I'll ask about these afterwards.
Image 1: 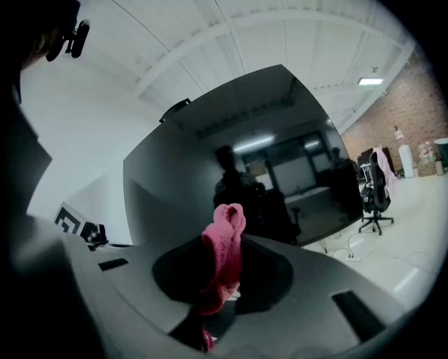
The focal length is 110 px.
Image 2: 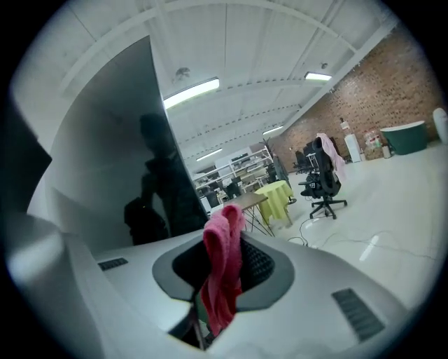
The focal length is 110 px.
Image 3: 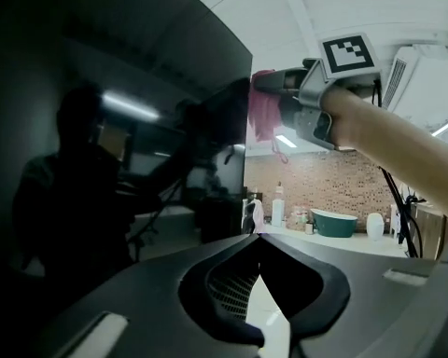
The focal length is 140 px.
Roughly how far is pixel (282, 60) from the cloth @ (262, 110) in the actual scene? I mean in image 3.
About 1.777 meters
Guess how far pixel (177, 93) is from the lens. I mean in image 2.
About 1.170 meters
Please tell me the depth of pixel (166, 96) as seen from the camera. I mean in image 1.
About 1.278 meters
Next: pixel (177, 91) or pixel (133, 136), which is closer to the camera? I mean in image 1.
Pixel (133, 136)
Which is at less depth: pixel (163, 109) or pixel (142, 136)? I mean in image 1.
Pixel (142, 136)
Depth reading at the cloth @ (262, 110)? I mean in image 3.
About 0.223 meters
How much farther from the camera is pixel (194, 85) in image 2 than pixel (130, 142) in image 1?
0.324 meters
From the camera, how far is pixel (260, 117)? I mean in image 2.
About 3.356 meters
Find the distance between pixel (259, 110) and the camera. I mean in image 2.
About 3.084 meters
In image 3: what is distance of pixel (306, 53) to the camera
About 1.032 meters
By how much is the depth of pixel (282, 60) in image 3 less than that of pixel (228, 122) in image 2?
1.952 meters
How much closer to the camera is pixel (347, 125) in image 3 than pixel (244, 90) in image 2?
1.774 meters
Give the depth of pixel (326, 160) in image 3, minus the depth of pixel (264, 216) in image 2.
1.736 meters
